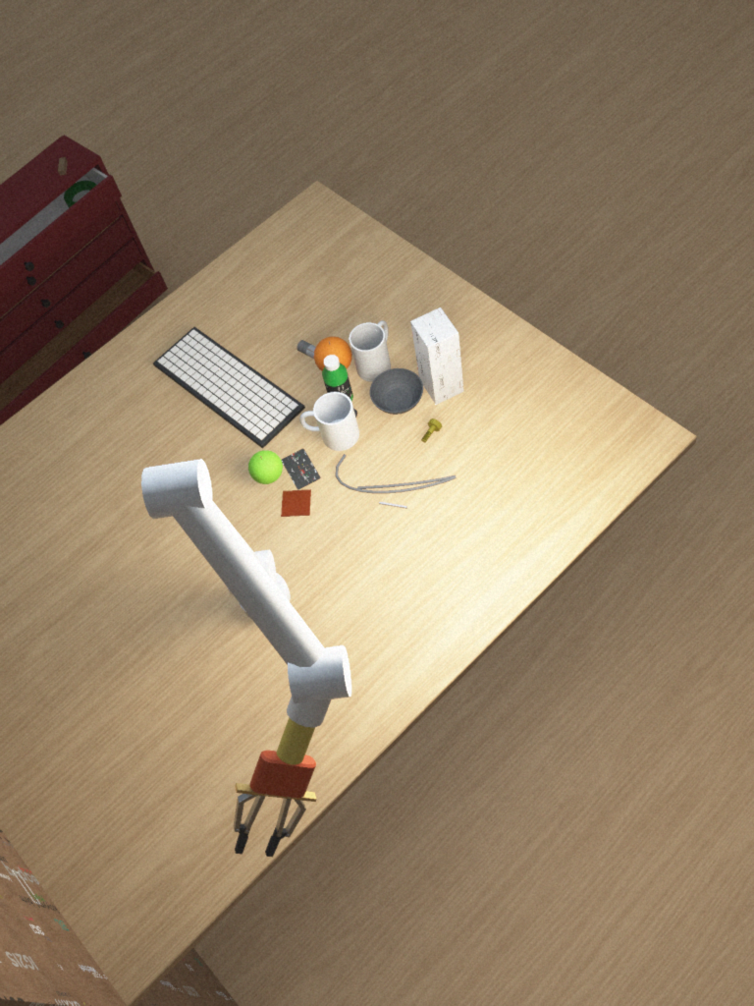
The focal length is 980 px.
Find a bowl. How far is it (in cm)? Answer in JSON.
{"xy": [397, 391], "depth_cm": 207.9}
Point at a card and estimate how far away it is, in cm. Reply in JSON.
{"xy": [300, 469], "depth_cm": 202.0}
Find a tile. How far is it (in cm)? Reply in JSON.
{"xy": [296, 503], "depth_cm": 197.9}
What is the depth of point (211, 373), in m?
2.151
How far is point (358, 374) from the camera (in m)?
2.112
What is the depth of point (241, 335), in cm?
221.6
